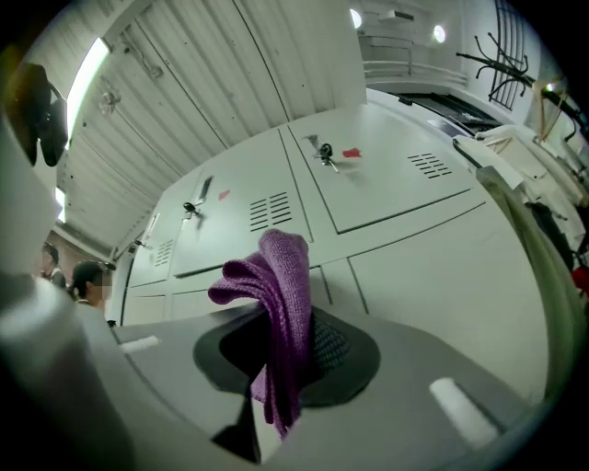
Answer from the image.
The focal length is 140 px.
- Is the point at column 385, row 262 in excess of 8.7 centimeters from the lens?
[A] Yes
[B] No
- [A] Yes
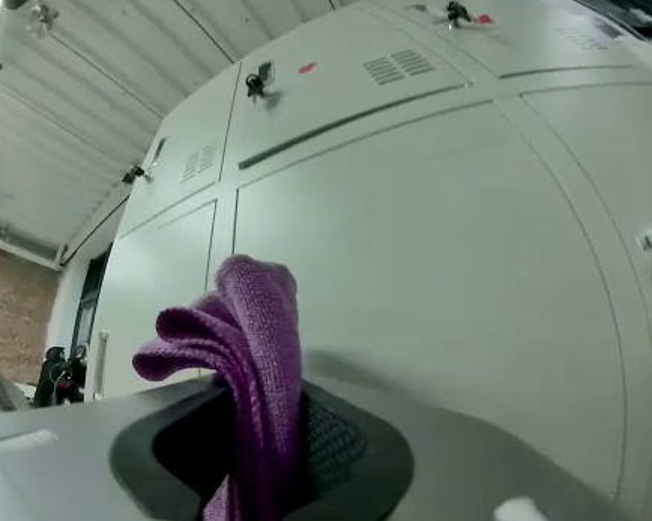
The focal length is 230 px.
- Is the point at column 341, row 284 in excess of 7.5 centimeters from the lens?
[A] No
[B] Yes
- [B] Yes
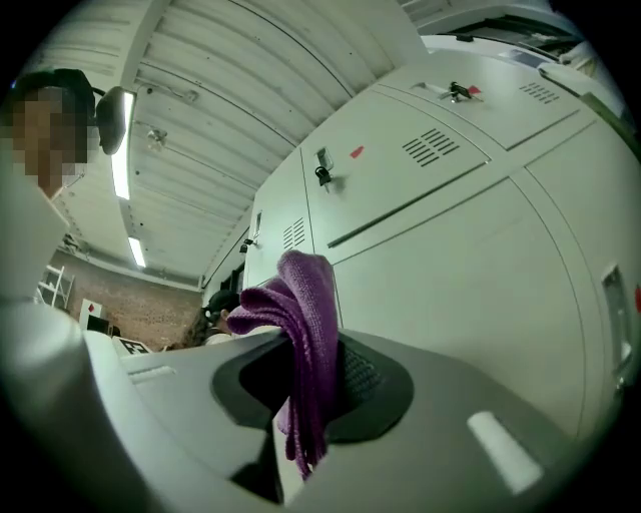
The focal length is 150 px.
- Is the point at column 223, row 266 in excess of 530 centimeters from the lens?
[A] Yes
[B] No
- [B] No
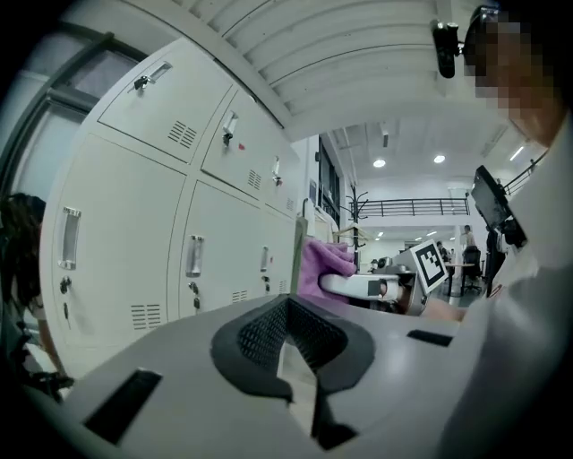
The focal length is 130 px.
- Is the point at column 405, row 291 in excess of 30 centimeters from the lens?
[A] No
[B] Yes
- [A] No
